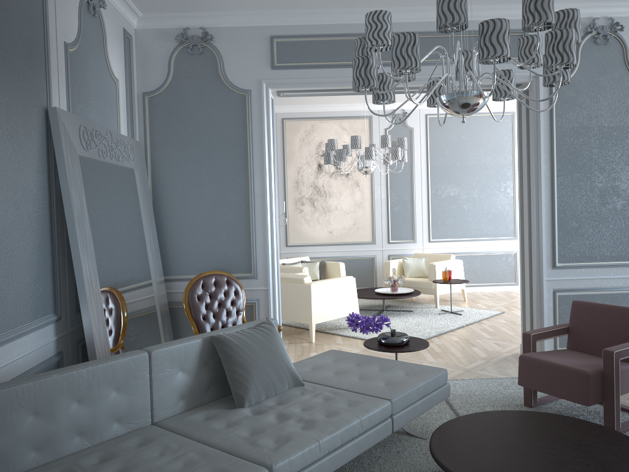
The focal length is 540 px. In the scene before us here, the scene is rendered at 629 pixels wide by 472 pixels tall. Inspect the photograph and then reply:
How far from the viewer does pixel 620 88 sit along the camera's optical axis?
13.7 ft

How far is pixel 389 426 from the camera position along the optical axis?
2.47 meters

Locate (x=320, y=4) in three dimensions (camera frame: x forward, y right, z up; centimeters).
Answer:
(396, 5, 161)

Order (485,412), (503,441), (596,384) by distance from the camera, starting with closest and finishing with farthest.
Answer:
(503,441), (485,412), (596,384)

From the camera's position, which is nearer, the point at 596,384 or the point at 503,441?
the point at 503,441

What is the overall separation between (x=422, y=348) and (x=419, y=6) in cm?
250

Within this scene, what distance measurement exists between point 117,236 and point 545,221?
3.11 metres

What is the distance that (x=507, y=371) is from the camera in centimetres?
408

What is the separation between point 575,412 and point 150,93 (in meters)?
3.61

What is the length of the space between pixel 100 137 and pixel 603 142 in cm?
363

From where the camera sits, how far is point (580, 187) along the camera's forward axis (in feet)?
13.8

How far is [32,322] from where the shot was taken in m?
2.46

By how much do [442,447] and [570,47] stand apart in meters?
1.69

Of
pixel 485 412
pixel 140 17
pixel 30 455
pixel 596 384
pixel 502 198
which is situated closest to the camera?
pixel 30 455

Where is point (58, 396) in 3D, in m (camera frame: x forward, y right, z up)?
(2.01, -0.94, -0.63)

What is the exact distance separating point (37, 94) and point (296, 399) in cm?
188

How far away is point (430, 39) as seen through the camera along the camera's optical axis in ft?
13.6

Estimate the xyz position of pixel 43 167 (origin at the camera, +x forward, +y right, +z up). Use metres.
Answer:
(2.61, -1.30, 0.28)

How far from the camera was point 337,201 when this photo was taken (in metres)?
7.82

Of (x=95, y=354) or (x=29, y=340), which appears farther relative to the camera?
(x=95, y=354)

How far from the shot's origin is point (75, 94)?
3.00 metres

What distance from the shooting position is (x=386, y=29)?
7.34 ft

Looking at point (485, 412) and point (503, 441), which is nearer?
point (503, 441)
